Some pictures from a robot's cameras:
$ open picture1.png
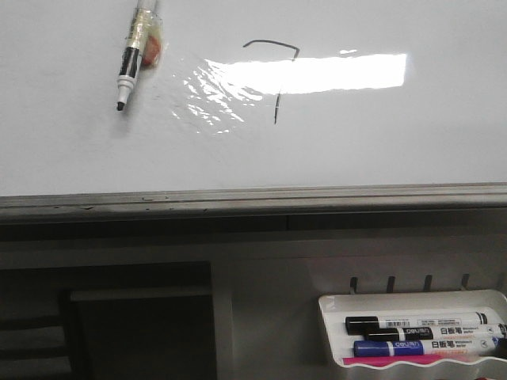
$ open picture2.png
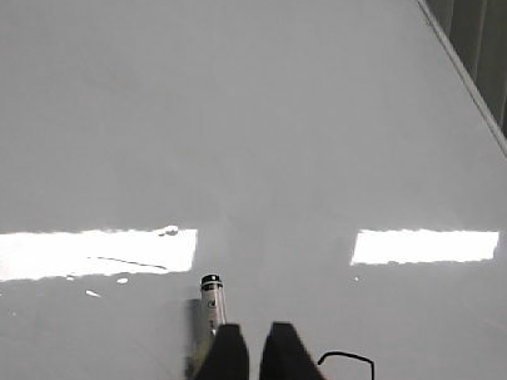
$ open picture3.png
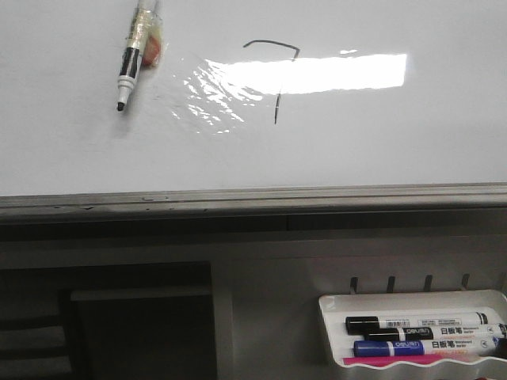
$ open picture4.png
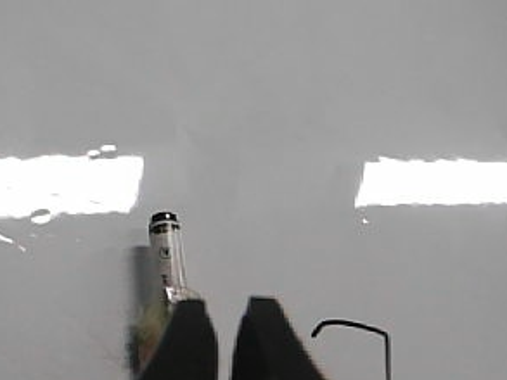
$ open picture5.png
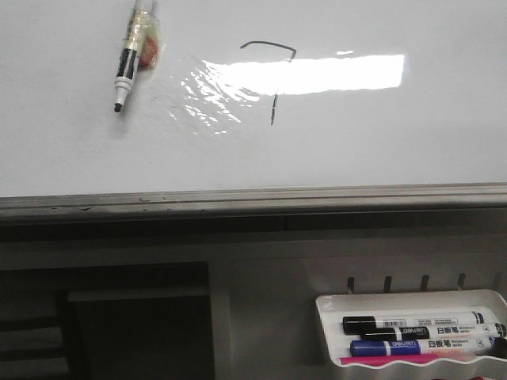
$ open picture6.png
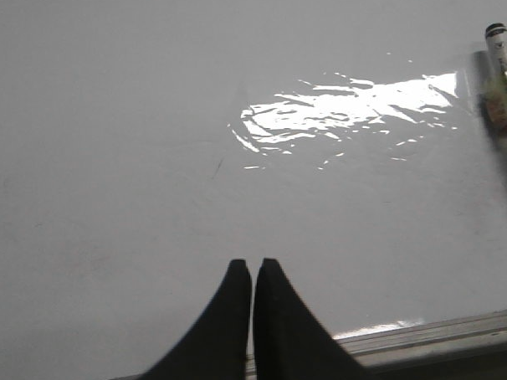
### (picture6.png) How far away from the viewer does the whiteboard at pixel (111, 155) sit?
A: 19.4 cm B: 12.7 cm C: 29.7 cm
C: 29.7 cm

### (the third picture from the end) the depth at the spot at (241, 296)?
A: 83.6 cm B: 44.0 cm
B: 44.0 cm

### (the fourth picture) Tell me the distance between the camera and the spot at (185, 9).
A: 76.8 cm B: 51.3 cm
B: 51.3 cm

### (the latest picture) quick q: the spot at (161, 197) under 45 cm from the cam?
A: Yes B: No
A: Yes

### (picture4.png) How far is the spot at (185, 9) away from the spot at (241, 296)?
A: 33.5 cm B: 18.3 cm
B: 18.3 cm

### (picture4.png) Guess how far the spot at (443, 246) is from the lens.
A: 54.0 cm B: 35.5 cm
A: 54.0 cm

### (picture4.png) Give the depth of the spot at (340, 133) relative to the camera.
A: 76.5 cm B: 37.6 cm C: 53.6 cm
C: 53.6 cm

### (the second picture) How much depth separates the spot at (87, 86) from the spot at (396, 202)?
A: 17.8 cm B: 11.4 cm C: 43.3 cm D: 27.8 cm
B: 11.4 cm

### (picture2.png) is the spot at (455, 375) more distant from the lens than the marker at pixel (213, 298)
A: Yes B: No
A: Yes

